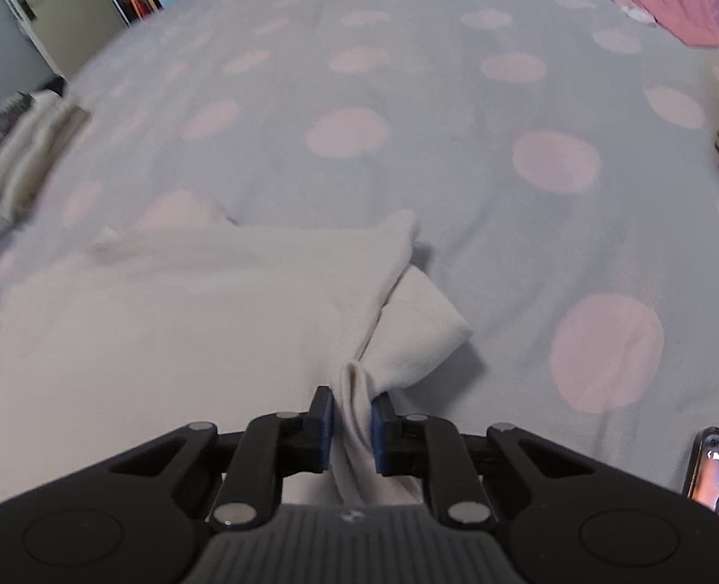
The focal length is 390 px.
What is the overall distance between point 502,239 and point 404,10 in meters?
0.450

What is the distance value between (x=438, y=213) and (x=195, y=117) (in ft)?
1.095

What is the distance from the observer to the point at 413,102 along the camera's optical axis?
1.082 ft

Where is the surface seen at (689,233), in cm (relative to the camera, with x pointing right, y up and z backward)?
(22.6, 4.2, -20.2)

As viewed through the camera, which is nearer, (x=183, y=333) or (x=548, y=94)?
(x=183, y=333)

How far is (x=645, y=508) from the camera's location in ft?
0.157

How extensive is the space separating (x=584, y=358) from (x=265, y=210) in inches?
9.39

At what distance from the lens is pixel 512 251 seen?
227 mm

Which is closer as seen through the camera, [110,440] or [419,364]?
[419,364]

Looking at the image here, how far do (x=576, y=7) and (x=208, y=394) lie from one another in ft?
2.181

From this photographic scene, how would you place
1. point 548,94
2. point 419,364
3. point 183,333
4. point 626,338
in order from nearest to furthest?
point 419,364 < point 626,338 < point 183,333 < point 548,94

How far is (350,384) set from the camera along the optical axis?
0.138 m

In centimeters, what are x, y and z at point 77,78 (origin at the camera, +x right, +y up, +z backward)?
(-91.4, 70.8, -92.2)

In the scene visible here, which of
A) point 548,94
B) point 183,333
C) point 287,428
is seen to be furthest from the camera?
point 548,94

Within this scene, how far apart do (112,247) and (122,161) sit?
189 millimetres

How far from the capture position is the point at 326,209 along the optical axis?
27.8cm

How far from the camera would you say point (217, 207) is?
1.017 ft

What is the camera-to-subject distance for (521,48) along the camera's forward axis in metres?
0.358

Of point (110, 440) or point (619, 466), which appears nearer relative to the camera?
point (619, 466)

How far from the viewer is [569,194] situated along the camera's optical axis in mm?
240

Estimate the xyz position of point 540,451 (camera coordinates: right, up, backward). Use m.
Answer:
(0.041, -0.035, -0.078)

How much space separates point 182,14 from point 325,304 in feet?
3.955

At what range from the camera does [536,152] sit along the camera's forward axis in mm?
267
